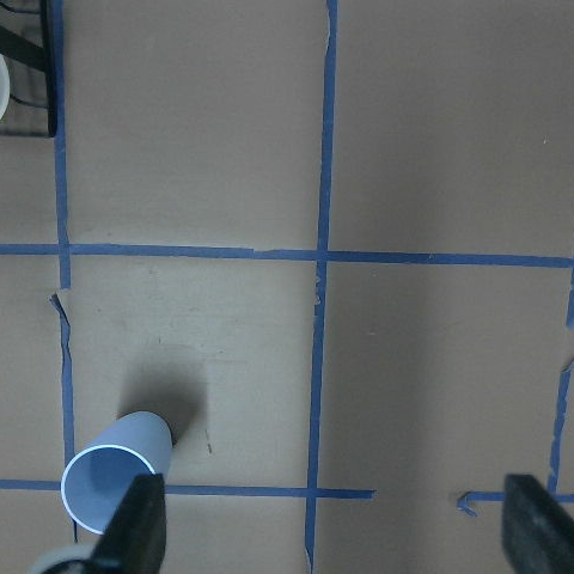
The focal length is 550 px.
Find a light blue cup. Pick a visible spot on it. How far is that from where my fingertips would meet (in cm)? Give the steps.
Where the fingertips would meet: pixel (329, 488), depth: about 16.0 cm
Light blue cup: pixel (133, 447), depth: about 45.4 cm
Ahead = object depth - fingertip depth = 45.4 - 16.0 = 29.4 cm
Right of the fingertips: about -13.8 cm
Down from the fingertips: about 7.2 cm
Distance = sqrt(ahead^2 + right^2 + down^2) = sqrt(29.4^2 + (-13.8)^2 + 7.2^2) = 33.3 cm
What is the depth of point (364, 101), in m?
0.50
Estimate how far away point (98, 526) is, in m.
0.46
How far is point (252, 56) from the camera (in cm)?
49.2
